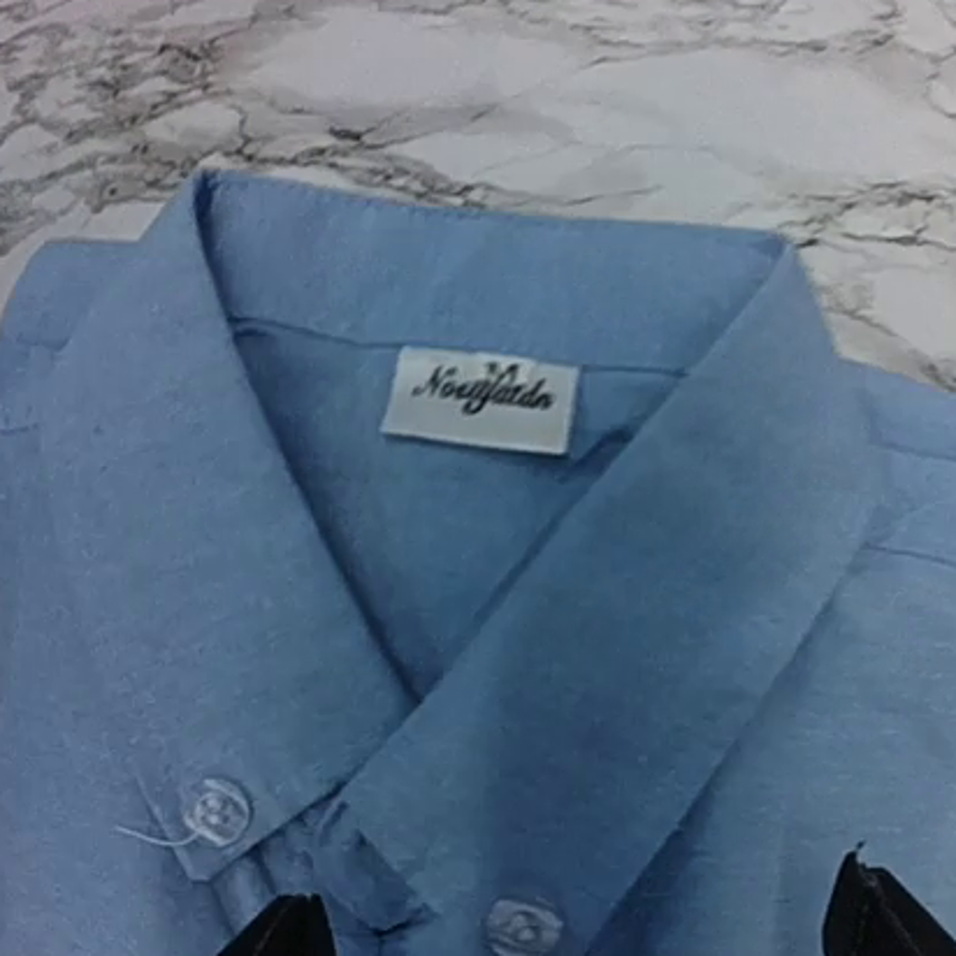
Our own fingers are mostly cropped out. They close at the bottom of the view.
Operator: How far is the fingertip position from the collar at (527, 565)?
Options: 6 centimeters | 11 centimeters
Robot: 6 centimeters
